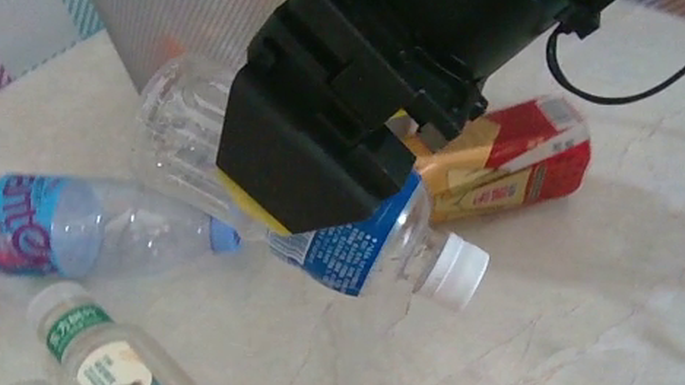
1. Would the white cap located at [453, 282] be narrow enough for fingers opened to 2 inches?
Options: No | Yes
Yes
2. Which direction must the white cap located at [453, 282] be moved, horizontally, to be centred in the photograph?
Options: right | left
left
